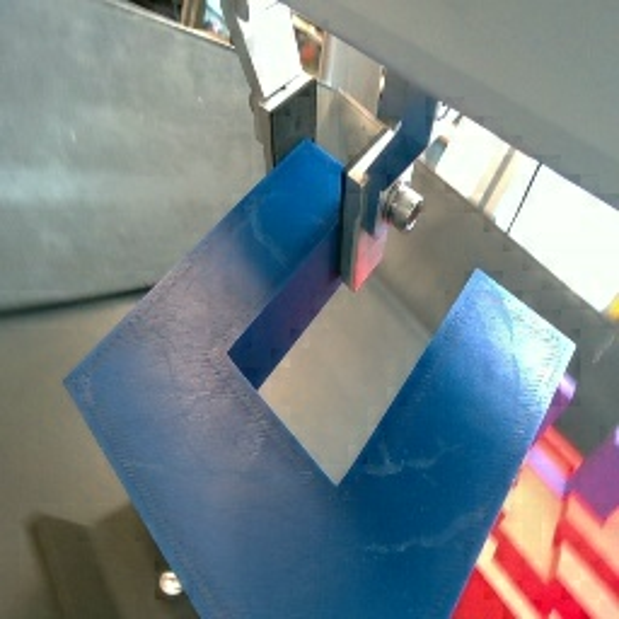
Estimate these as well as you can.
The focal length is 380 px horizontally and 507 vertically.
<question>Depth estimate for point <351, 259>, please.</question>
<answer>Its depth is about 131 millimeters.</answer>
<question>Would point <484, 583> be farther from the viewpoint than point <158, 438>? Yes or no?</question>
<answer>Yes.</answer>
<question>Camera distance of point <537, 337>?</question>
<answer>Depth: 104 millimeters.</answer>
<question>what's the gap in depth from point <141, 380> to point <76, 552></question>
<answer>Depth difference is 84 millimeters.</answer>
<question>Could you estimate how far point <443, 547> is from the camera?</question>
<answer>About 83 millimeters from the camera.</answer>
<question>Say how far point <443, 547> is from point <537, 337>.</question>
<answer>Estimated: 53 millimeters.</answer>
